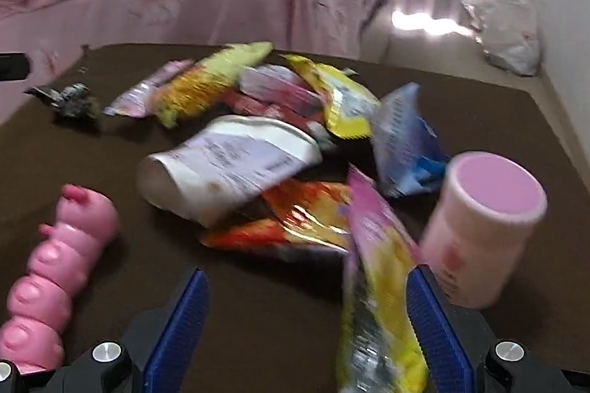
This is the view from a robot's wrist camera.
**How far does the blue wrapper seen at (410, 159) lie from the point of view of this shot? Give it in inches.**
9.7 in or so.

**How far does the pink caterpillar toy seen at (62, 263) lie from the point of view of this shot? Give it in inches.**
6.7 in or so.

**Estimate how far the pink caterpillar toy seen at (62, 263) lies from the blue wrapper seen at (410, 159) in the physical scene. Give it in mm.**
About 212 mm, straight-line.

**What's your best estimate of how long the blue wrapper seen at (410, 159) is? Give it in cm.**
That's around 6.8 cm.

